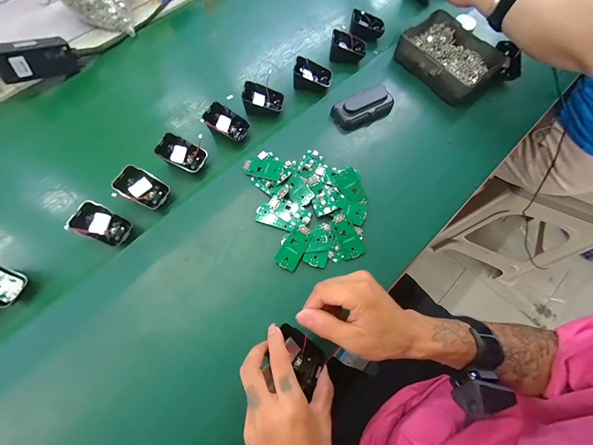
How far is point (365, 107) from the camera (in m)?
0.436
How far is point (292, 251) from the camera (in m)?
0.366
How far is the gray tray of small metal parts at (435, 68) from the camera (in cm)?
48.5
